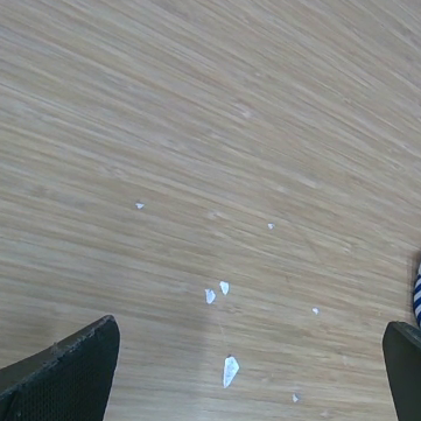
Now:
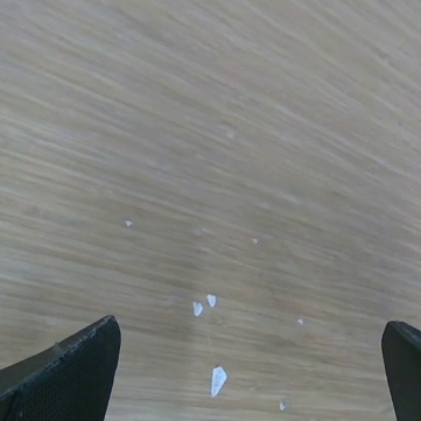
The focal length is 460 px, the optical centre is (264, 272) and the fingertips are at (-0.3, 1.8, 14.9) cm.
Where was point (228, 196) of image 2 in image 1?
[244, 178]
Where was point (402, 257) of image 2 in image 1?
out of view
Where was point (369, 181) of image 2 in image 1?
[388, 165]
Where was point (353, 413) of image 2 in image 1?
[367, 405]
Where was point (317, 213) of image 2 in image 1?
[335, 198]
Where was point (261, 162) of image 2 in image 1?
[278, 143]
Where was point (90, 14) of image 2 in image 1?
out of view
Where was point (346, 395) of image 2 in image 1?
[361, 387]
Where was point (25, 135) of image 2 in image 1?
[31, 111]
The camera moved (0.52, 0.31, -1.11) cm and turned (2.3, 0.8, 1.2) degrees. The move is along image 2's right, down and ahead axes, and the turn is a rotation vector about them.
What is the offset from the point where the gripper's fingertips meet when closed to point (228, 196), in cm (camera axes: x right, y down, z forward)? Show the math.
Match in image 1: (244, 178)
Lens distortion: small
Corrected for the turn = (244, 178) rotated by (-2.3, -0.8, -1.2) degrees = (236, 198)
Shift in x = 236 − 228 = 8 px, too small to triangulate
Estimated depth ≈ 28.5 cm
Right of the camera = (x − centre x) × depth / focal length = (228 − 264) × 28.5 / 460 = -2.2 cm
Down from the camera = (y − centre y) × depth / focal length = (196 − 272) × 28.5 / 460 = -4.7 cm
From the fingertips = (right, down, depth) − fingertips = (-2.2, -4.7, 28.5) − (-0.3, 1.8, 14.9) = (-1.9, -6.5, 13.6) cm
Between the fingers? no
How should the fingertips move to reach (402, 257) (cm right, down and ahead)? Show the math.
Match in image 1: out of view, so can't triangulate
Estimated depth ≈ 37.3 cm
Right of the camera = (x − centre x) × depth / focal length = (402 − 264) × 37.3 / 460 = 11.2 cm
Down from the camera = (y − centre y) × depth / focal length = (257 − 272) × 37.3 / 460 = -1.2 cm
From the fingertips = (right, down, depth) − fingertips = (11.2, -1.2, 37.3) − (-0.3, 1.8, 14.9) = (11.5, -3.0, 22.4) cm
Between the fingers? no
